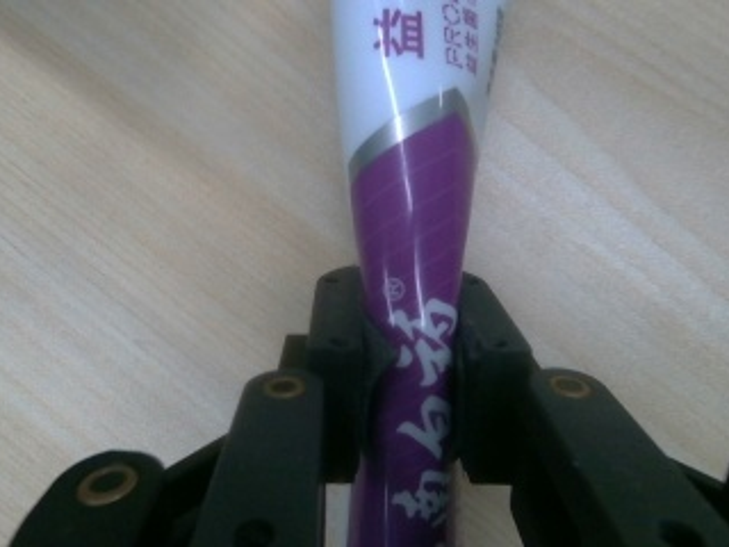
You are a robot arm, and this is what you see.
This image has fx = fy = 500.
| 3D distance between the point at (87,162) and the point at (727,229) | 15.2 centimeters |
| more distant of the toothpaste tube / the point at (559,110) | the point at (559,110) |
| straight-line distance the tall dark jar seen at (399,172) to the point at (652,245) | tall dark jar not found |
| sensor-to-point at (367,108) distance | 7.8 centimeters |
